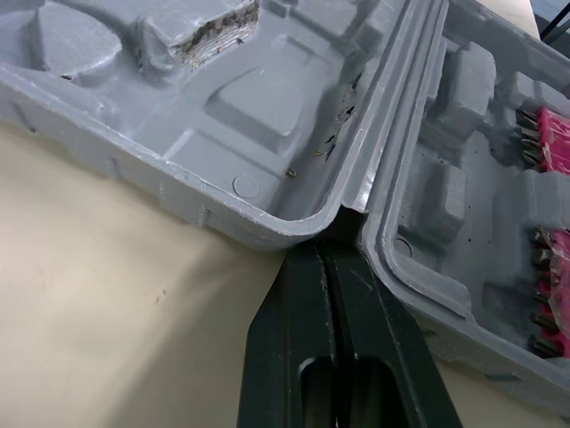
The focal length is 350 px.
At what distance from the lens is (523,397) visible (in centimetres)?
8.8

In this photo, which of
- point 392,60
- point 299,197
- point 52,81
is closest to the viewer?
point 52,81

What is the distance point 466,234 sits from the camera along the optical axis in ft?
0.378

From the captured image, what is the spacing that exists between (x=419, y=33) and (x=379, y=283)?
0.110 metres

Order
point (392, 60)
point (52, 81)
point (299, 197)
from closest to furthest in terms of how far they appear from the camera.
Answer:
point (52, 81), point (299, 197), point (392, 60)

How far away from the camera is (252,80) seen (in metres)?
0.107

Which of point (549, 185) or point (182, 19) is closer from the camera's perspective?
point (182, 19)

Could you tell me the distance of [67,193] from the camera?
0.088 m

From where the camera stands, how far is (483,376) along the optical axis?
10.1 centimetres

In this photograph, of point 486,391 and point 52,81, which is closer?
point 52,81

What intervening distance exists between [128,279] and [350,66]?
113 millimetres

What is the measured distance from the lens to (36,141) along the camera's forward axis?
0.299 feet

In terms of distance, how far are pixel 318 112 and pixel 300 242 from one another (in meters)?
0.060

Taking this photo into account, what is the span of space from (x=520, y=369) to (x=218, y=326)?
69mm

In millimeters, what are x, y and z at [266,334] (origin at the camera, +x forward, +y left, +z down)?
(62, 4, 21)

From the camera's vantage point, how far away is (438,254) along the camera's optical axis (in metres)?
0.107

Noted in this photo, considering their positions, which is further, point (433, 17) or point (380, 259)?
point (433, 17)

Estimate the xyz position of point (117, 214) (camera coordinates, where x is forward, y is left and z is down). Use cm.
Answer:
(9.0, 4.4, -0.1)

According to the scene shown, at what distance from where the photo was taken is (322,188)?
0.084 meters

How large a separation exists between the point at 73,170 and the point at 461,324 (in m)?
0.102

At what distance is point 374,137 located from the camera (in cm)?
9.3

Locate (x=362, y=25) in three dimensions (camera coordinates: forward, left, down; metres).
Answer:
(0.144, -0.031, -0.079)

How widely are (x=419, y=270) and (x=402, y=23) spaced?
103 mm
